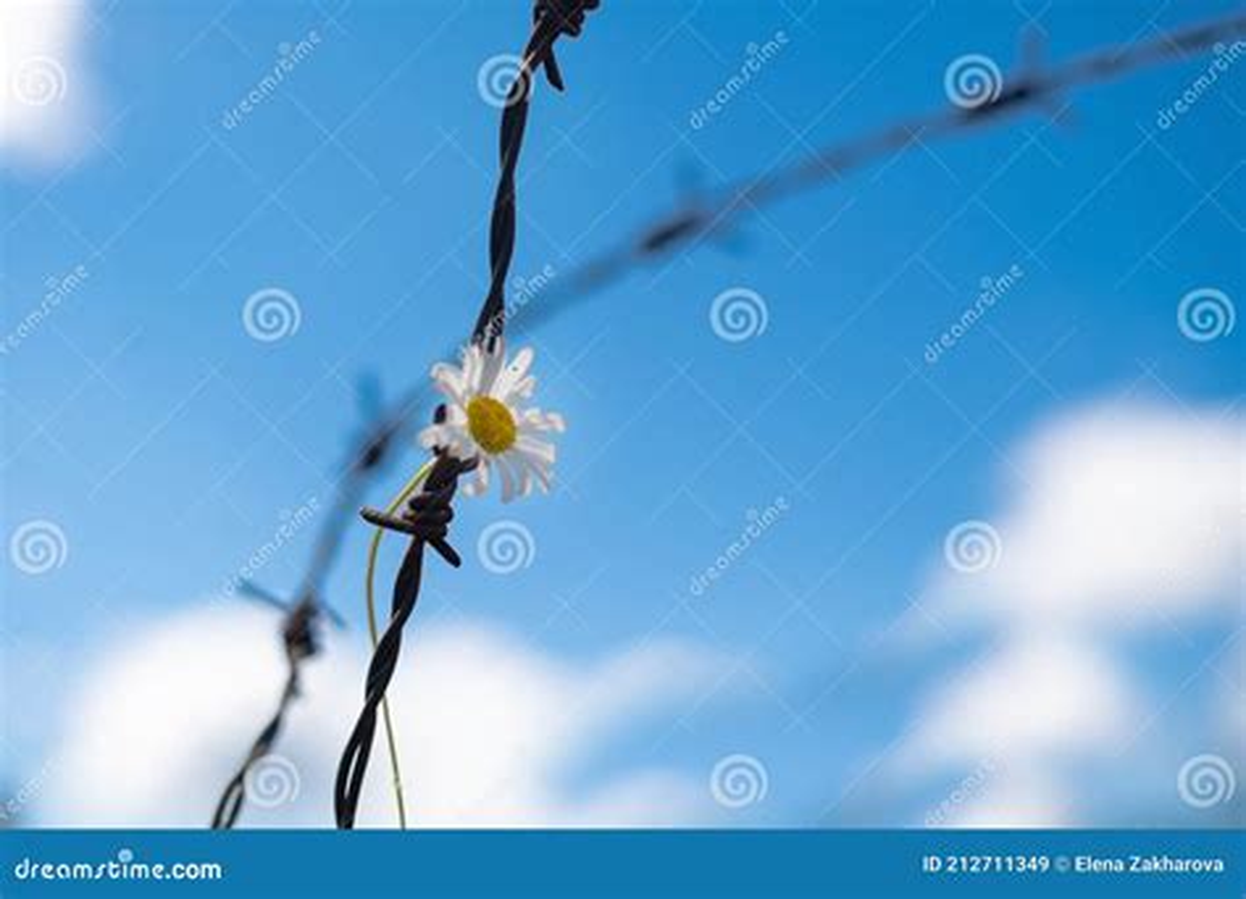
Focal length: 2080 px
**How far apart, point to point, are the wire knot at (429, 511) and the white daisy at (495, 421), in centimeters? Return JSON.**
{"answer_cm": 1.9}

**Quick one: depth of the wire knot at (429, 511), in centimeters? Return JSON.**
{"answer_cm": 33.3}

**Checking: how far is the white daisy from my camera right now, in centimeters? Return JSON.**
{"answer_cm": 34.0}

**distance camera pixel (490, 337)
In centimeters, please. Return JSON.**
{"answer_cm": 33.4}

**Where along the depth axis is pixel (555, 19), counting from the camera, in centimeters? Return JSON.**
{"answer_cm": 34.8}

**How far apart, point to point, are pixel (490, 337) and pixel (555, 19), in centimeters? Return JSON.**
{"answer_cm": 5.7}

